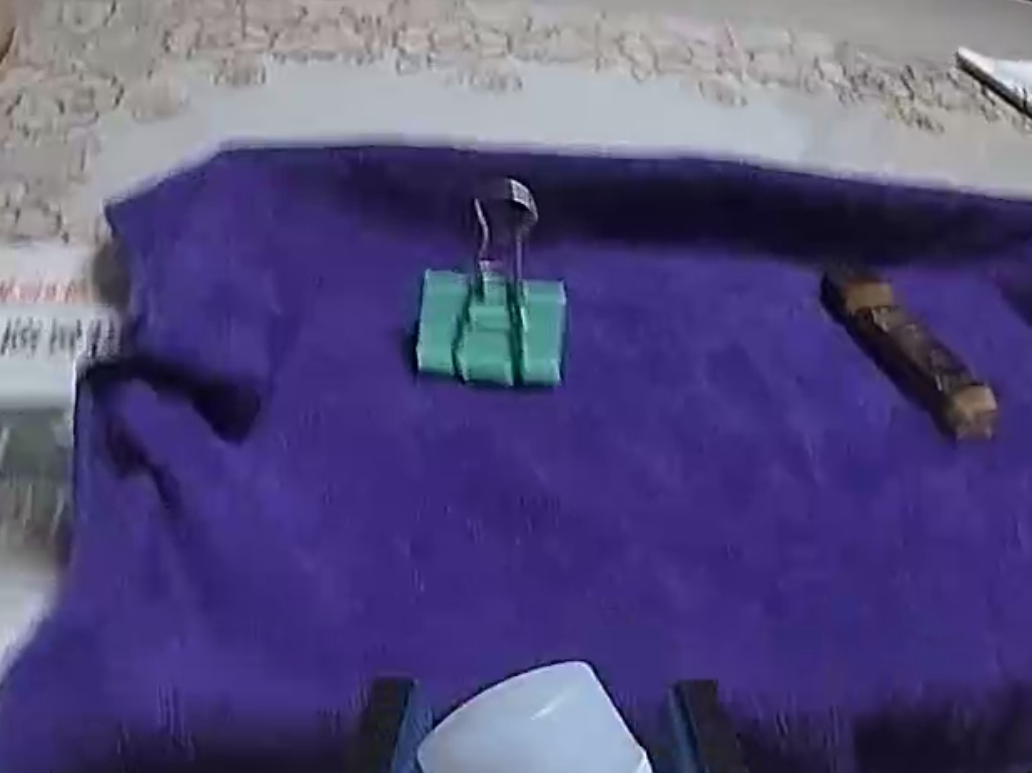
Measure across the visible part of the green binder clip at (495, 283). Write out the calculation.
Actual span ≈ 4.1 cm
Edges: (422, 276), (565, 290)
Span in the image = √((565 − 422)² + (290 − 276)²) = 144 px
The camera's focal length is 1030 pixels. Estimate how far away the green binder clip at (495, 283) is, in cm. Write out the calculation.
Distance from the camera = focal length × actual span ÷ span in the image = 1030 × 4.1 ÷ 144 = 29.3 cm
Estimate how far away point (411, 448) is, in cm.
27.4
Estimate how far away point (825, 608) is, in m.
0.253
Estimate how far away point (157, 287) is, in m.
0.263
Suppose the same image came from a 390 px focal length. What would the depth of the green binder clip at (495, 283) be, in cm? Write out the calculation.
Distance from the camera = focal length × actual span ÷ span in the image = 390 × 4.1 ÷ 144 = 11.1 cm
